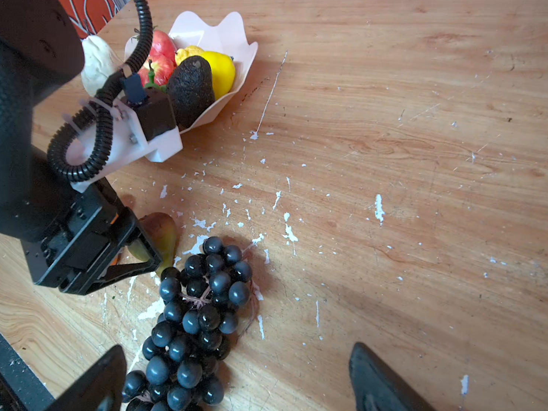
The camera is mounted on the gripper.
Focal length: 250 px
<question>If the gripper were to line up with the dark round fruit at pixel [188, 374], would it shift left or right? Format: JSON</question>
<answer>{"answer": "left"}</answer>
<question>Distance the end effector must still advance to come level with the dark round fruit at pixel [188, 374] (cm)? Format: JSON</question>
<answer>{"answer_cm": 5.0}</answer>
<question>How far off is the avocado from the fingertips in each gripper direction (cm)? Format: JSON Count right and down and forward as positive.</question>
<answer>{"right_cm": -5.6, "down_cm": -7.7, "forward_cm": 24.3}</answer>
